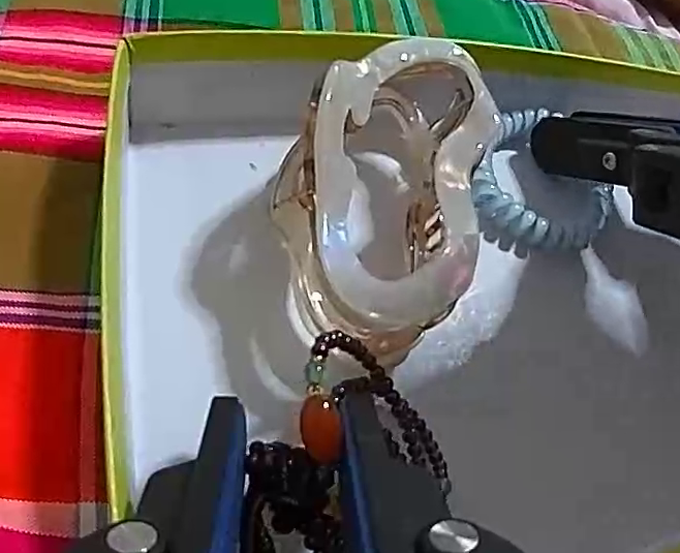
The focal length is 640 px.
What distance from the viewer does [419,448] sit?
0.134 metres

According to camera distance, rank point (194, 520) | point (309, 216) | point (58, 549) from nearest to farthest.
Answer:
point (194, 520)
point (58, 549)
point (309, 216)

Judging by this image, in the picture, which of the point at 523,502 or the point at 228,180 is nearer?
the point at 523,502

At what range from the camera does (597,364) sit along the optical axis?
0.555 ft

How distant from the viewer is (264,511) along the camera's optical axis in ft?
0.389

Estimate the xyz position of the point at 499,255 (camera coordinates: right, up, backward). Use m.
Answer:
(0.047, 0.006, -0.182)

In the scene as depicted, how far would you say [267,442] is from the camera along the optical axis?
124 mm

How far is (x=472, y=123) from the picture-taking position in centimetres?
15.6

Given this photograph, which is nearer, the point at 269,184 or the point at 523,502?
the point at 523,502

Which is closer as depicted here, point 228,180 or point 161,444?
point 161,444

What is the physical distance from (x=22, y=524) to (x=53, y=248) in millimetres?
70

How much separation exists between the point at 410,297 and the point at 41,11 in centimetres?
16.6

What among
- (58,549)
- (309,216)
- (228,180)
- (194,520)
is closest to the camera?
(194,520)

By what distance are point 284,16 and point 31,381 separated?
0.515 ft

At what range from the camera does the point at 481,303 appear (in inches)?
6.72

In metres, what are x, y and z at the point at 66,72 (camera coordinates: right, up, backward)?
(-0.087, 0.066, -0.184)

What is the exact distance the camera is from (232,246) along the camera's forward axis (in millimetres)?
163

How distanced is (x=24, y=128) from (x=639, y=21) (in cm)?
40.7

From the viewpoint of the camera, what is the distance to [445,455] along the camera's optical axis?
145 mm

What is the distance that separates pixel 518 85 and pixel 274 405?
0.131 meters

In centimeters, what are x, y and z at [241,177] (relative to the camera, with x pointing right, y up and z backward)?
(-2.8, 2.8, -17.6)

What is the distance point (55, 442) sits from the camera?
12.5cm

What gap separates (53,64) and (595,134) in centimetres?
17.2
